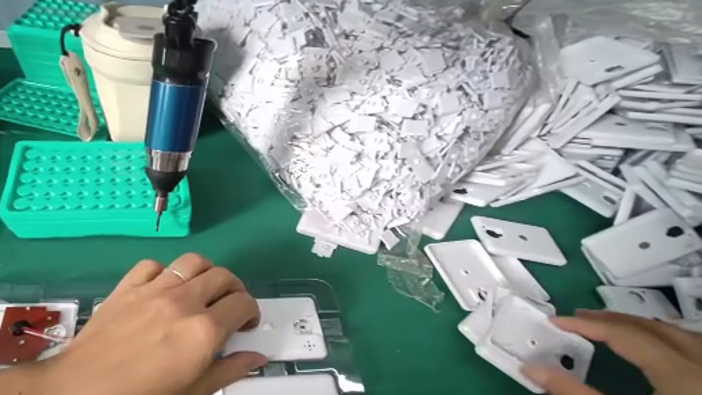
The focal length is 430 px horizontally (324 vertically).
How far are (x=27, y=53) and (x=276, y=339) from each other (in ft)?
1.394

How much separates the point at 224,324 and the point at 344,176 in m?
0.201

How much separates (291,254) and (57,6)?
40.2cm

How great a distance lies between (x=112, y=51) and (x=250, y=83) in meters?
0.120

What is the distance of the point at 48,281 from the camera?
25.7 centimetres

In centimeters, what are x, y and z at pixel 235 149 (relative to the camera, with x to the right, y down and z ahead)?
(-11.2, -6.5, 41.7)

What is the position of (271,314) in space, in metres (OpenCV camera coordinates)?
(-0.052, 0.106, 0.286)

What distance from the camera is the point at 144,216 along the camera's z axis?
0.277m

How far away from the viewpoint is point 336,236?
36.9 centimetres

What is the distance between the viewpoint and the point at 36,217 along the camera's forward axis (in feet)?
0.802

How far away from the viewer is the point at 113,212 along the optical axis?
0.270 meters

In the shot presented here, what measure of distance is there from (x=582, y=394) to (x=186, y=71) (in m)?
0.315

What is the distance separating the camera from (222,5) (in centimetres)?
37.6

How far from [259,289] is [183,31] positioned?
226 millimetres

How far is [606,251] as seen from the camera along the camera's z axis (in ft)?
1.417

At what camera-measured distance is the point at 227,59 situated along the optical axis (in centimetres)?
36.3

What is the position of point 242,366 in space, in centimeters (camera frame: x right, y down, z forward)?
(-5.9, 12.8, 23.3)

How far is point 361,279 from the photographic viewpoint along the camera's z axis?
353mm
